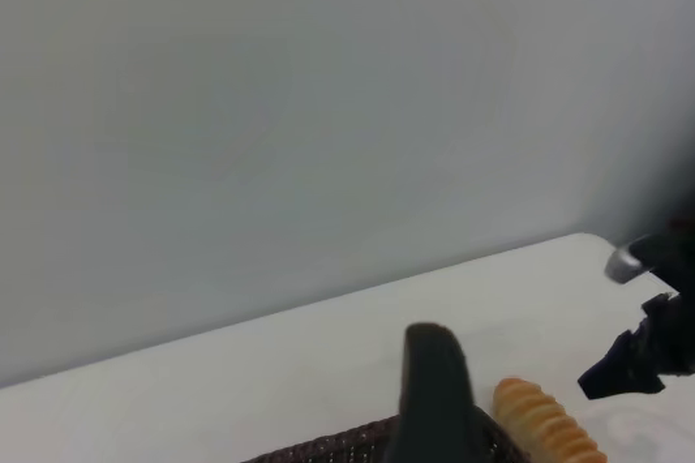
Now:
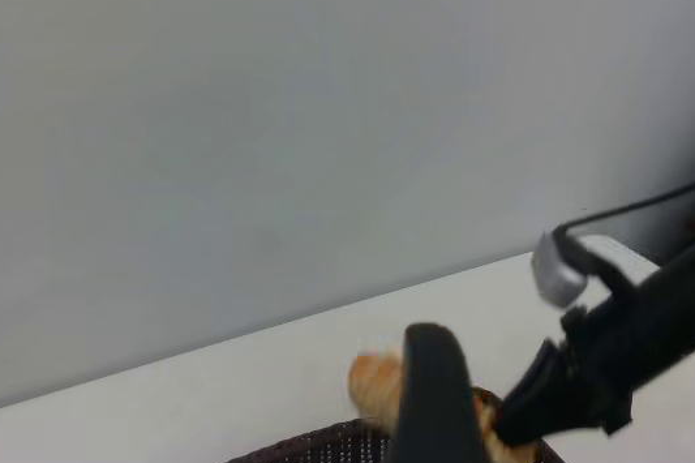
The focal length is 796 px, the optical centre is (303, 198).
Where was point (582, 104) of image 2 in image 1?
[583, 103]
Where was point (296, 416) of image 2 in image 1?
[275, 417]
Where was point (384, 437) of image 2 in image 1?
[366, 452]
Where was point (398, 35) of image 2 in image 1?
[401, 27]
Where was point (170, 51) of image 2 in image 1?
[160, 35]
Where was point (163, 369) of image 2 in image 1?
[138, 360]
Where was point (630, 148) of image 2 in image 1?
[626, 148]
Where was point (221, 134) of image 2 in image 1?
[210, 123]
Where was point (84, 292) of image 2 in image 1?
[58, 281]
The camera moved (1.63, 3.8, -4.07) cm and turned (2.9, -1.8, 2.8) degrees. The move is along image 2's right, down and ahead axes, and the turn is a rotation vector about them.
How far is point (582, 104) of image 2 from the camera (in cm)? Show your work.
Same point in image 1: (583, 103)
Lens distortion: small
Without the rotation = (583, 103) rotated by (-2.9, 1.8, -2.8) degrees = (606, 129)
Shift in y = 129 - 104 = 25 px
Pixels from centre = 129 - 198 = -69 px
Depth = (focal length × move down - pixels from centre × move ahead) / shift = (796 × 3.8 - (-69) × (-4.07)) / 25 = (3024.8 - 280.83) / 25 = 2743.97 / 25 = 109.8 cm
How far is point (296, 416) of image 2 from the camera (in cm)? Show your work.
Same point in image 1: (275, 417)
Lens distortion: small
Without the rotation = (275, 417) rotated by (-2.9, 1.8, -2.8) degrees = (312, 461)
Shift in y = 461 - 416 = 45 px
Pixels from centre = 461 - 198 = 263 px
Depth = (focal length × move down - pixels from centre × move ahead) / shift = (796 × 3.8 - 263 × (-4.07)) / 45 = (3024.8 - (-1070.41)) / 45 = 4095.21 / 45 = 91.0 cm
